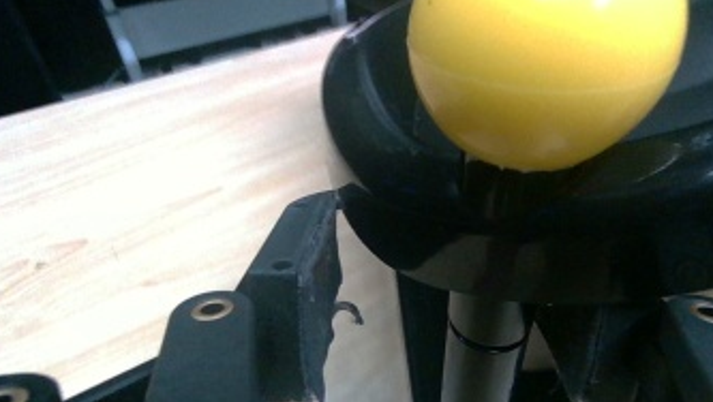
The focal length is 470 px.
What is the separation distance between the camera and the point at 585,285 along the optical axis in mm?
66

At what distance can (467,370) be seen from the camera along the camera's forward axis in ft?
0.29

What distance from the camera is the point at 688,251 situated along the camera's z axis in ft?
0.20

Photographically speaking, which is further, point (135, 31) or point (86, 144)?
point (135, 31)

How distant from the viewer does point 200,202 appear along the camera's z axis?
0.856ft

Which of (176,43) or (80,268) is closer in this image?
(80,268)

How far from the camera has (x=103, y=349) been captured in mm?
186

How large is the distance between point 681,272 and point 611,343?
16mm

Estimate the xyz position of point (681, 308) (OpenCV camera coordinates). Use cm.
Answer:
(4.7, 1.6, 6.4)

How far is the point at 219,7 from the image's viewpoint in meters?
1.61

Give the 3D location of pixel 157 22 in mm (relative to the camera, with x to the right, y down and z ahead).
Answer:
(-624, -564, 1530)

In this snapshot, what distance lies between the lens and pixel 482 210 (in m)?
0.07

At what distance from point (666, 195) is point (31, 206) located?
304mm

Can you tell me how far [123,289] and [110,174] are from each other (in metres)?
0.11

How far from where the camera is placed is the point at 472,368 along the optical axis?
8.8 cm

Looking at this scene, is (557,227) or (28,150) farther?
(28,150)

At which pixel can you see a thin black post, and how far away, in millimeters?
(482, 375), 88 millimeters

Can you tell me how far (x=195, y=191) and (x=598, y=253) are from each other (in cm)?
23.9

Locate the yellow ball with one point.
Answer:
[547, 56]
